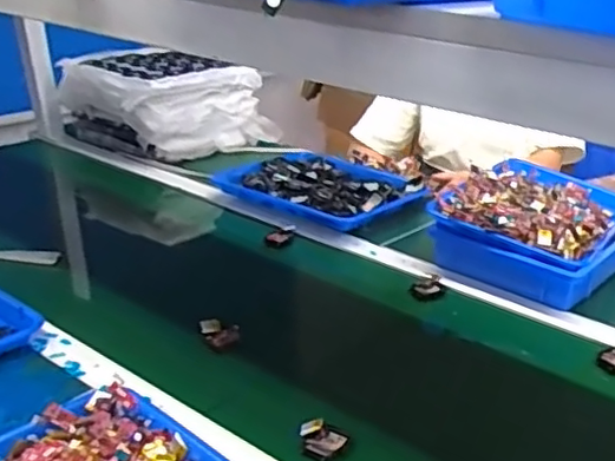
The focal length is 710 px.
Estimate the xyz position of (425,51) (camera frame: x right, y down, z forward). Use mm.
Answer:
(70, -102, 405)

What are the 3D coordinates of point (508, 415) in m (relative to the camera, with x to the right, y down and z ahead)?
(0.231, 0.213, 0.768)

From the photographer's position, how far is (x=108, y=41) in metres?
1.631

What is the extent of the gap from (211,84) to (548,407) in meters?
0.909

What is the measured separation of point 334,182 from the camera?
1222 mm

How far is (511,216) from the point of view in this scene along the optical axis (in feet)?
3.080

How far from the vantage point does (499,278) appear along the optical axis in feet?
2.995

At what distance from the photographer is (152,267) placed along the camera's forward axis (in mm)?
1564

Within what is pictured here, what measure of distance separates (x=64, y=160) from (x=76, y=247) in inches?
8.81

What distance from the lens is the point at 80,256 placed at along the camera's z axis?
1697 millimetres

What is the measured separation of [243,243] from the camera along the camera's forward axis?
3.715ft

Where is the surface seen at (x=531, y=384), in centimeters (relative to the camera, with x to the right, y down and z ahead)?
(25.9, 17.9, 77.1)

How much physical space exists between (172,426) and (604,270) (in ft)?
1.989

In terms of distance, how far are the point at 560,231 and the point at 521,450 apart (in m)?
0.297

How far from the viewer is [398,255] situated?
3.376 feet

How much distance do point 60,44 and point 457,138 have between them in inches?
31.58

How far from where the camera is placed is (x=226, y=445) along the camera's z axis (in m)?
0.816

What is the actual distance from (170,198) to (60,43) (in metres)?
0.382
